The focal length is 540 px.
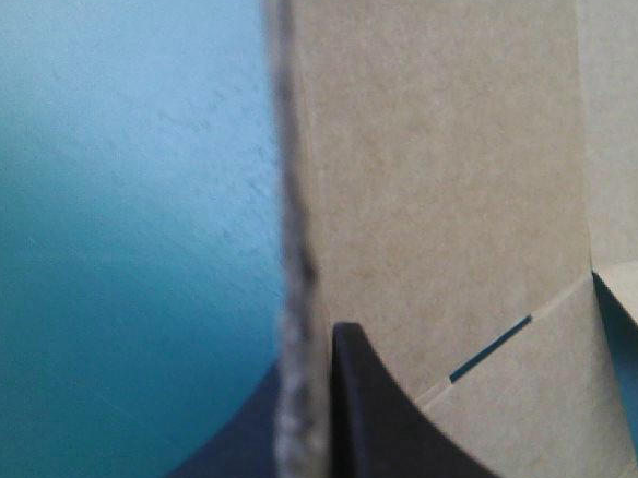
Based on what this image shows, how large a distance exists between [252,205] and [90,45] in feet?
0.442

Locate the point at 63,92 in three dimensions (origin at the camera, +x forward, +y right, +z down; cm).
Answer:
(31.1, -14.6, -8.4)

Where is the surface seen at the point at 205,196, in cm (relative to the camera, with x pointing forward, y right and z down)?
(30.1, -6.3, -2.4)

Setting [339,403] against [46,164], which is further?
[46,164]

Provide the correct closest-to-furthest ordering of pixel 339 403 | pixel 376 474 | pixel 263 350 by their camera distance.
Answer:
1. pixel 376 474
2. pixel 339 403
3. pixel 263 350

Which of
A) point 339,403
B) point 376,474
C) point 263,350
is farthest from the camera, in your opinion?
point 263,350

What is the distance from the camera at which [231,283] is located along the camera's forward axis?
29.7 cm

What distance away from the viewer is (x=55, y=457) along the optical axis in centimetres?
29.5

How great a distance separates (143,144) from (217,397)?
0.480ft

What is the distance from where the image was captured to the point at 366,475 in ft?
0.215

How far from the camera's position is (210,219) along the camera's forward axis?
29.9cm

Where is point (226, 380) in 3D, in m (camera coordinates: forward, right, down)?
(0.295, -0.050, 0.076)

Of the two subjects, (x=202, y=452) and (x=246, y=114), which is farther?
(x=246, y=114)

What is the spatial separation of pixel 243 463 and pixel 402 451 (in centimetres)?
2.0

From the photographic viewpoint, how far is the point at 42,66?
313 millimetres

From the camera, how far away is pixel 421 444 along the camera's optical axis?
0.240 ft

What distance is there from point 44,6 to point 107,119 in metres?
0.080

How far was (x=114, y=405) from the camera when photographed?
0.297 meters

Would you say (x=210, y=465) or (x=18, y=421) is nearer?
(x=210, y=465)

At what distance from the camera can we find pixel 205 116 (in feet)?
0.999

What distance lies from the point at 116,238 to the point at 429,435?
0.264 metres

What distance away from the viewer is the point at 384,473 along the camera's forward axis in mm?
66

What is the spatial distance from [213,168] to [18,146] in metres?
0.113
